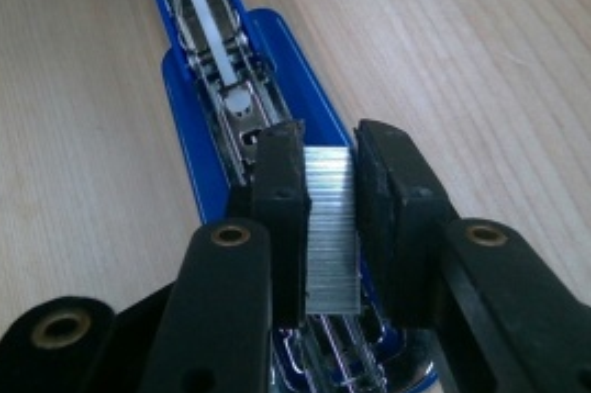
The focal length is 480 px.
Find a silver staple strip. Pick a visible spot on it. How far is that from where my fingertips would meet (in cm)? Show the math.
Where the fingertips would meet: at (329, 165), depth ≈ 11.2 cm
Silver staple strip: at (332, 277), depth ≈ 9.3 cm
Ahead = object depth - fingertip depth = 9.3 - 11.2 = -1.9 cm
Right of the fingertips ≈ -0.1 cm
Down from the fingertips ≈ 2.1 cm
Distance = √(ahead² + right² + down²) = √((-1.9)² + (-0.1)² + 2.1²) = 2.8 cm
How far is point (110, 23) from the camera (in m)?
0.196
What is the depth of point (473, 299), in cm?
6.0
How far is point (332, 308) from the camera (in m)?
0.092
